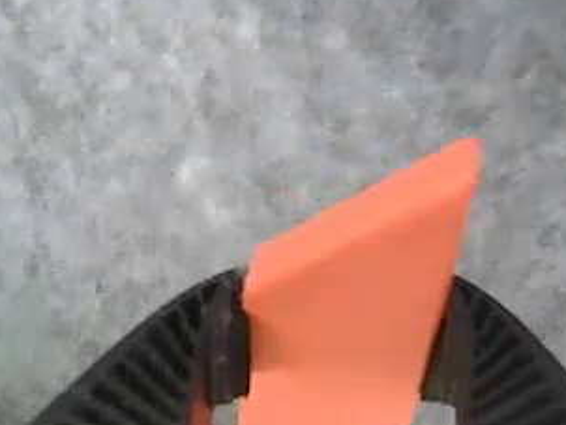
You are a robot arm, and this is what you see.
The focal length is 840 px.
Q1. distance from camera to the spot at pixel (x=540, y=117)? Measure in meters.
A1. Looks like 0.210 meters.

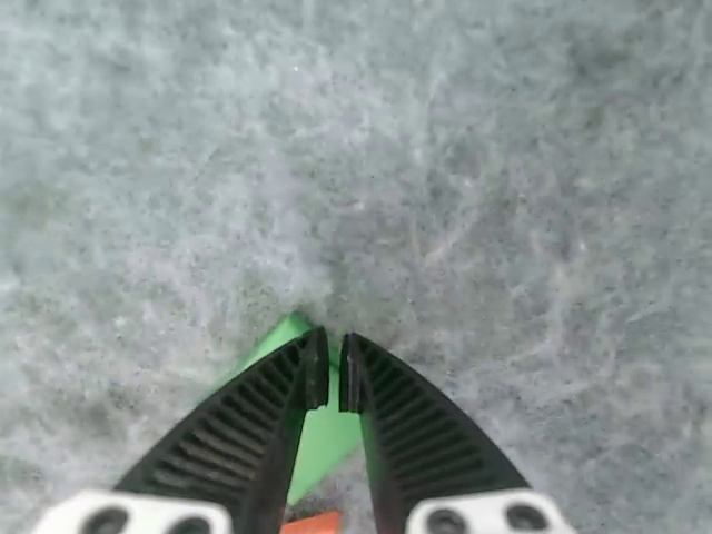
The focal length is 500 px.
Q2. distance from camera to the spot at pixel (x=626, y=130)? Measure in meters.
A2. Looks like 0.120 meters.

